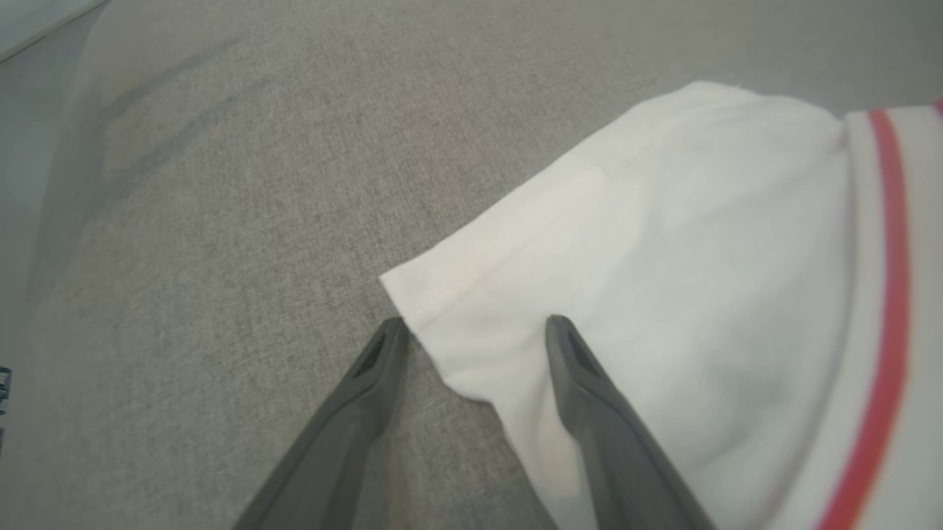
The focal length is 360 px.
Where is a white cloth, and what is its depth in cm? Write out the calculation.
Position in the image: (672, 238)
Endpoints: (573, 148), (794, 478)
Size in the image = sqrt((794 - 573)**2 + (478 - 148)**2) = 397 px
Actual size ~ 10.4 cm
Distance = focal length * actual size / size in the image = 360 * 10.4 / 397 = 9.4 cm
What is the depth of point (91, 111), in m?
0.176
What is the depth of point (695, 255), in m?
0.099
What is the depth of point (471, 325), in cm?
9.9
